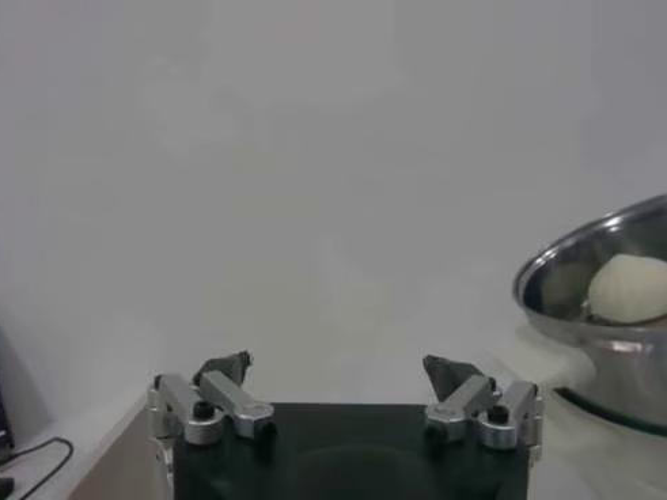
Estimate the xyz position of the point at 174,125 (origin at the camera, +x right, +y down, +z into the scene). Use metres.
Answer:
(-0.237, -0.185, 0.659)

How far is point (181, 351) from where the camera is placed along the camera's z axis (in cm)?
70.8

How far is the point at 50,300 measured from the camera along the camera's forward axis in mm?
698

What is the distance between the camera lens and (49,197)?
675 mm

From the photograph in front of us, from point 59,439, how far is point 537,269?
2.101 ft

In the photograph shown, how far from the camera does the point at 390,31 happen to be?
634 millimetres

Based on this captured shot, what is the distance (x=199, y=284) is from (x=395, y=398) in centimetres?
36.2

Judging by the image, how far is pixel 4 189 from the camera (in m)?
0.674

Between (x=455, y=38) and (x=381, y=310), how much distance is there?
40.9 centimetres

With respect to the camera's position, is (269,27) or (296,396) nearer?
(269,27)

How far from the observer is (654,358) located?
27.2cm

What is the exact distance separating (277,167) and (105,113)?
0.890 ft

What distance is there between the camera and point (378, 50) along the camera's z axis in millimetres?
639

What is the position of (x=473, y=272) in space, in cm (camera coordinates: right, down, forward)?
(21.3, 3.4, 68.9)

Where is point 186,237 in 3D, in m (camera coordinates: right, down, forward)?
(-0.227, -0.020, 0.683)

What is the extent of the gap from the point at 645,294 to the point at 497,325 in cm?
29.7

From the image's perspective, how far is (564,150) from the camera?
65.7 cm

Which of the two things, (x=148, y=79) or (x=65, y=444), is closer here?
(x=65, y=444)

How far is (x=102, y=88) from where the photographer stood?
0.651 meters

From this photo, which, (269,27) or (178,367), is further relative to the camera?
(178,367)

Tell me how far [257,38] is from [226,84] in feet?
0.260
